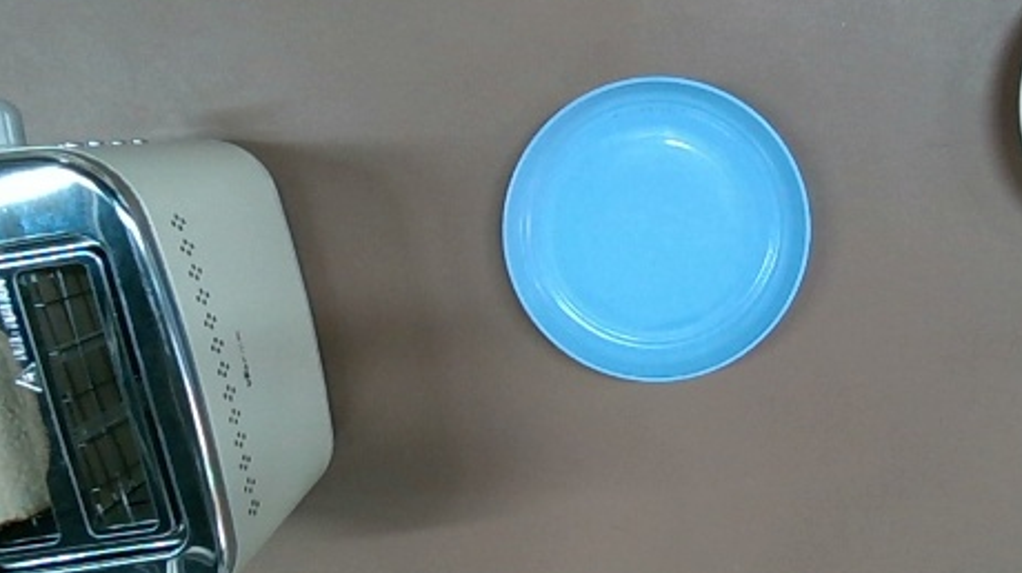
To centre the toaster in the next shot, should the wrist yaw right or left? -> left
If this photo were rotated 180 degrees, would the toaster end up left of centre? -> no
